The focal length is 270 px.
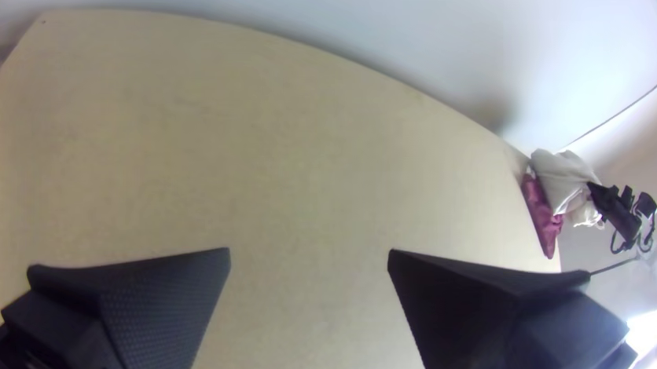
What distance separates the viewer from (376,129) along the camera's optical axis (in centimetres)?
32.9

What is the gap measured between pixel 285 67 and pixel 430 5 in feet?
0.949

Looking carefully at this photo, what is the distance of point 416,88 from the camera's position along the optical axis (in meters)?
0.569

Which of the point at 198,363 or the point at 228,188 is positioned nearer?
the point at 198,363

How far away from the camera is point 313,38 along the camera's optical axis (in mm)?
434

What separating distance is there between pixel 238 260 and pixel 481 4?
1.749ft

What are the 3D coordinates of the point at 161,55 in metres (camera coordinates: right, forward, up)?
(-0.176, 0.226, 0.140)

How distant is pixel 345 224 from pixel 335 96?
0.157 m

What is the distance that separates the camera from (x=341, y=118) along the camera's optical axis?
0.307 metres

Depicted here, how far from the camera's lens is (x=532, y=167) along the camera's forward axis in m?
0.585

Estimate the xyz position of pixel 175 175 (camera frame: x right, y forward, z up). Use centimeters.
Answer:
(-12.4, 19.6, 0.8)

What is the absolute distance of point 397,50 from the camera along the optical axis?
0.466 meters

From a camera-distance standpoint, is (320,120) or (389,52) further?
(389,52)

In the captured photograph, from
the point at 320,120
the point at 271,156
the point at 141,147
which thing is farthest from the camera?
the point at 320,120

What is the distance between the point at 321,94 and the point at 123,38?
0.250 meters

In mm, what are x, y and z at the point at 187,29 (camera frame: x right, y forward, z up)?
(-165, 254, 188)

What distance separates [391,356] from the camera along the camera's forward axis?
0.225m

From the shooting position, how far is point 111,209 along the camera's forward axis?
16.0 cm

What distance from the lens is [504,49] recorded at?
43.3 cm

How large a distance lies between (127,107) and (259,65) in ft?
0.501

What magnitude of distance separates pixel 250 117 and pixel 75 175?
17.5 centimetres

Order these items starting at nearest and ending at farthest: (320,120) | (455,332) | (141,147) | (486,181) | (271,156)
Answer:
(455,332), (141,147), (271,156), (320,120), (486,181)

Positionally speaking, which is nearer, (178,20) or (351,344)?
(351,344)
